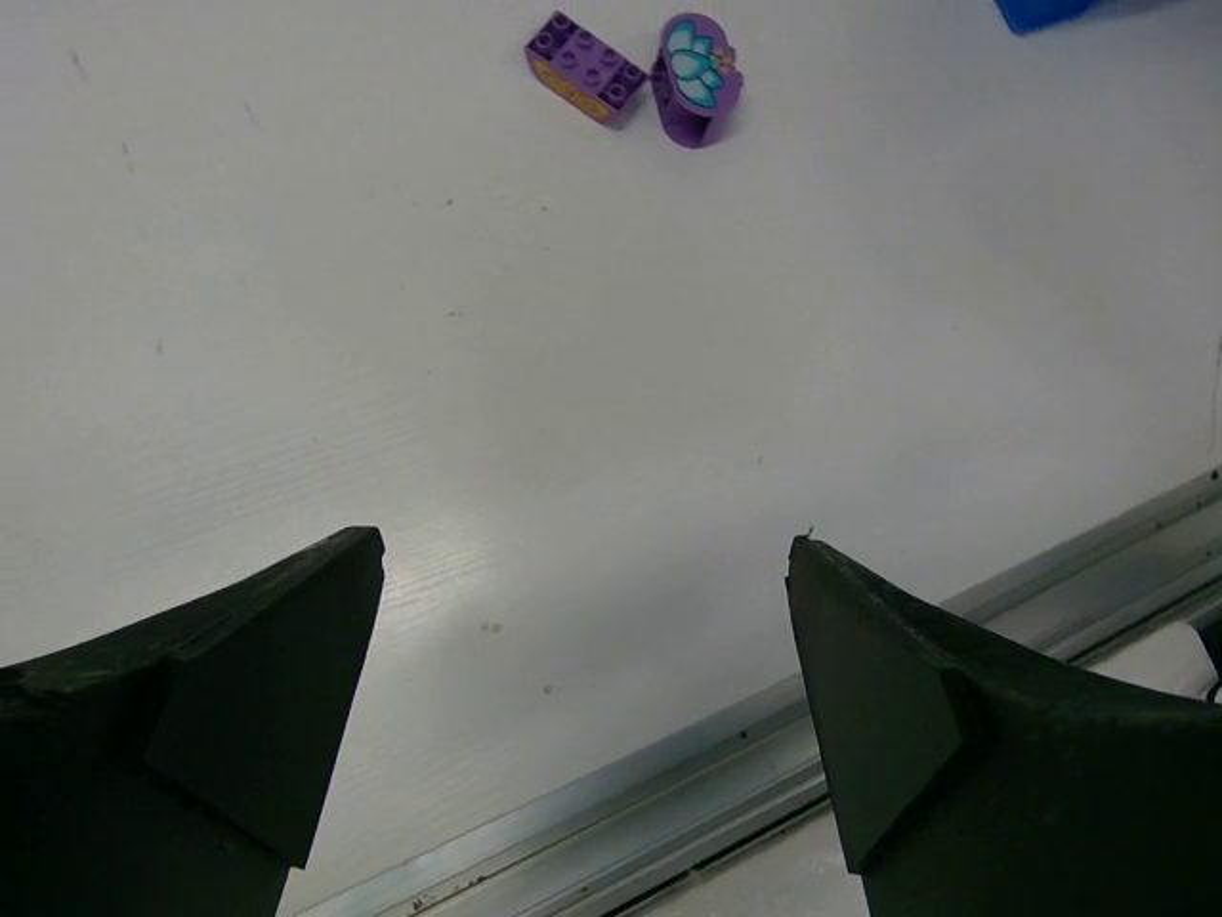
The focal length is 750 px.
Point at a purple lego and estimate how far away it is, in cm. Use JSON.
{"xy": [585, 65], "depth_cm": 40.3}
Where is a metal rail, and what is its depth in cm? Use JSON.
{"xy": [764, 765], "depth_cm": 37.4}
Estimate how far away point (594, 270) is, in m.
0.404
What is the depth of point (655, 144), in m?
0.423
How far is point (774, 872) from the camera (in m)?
0.360
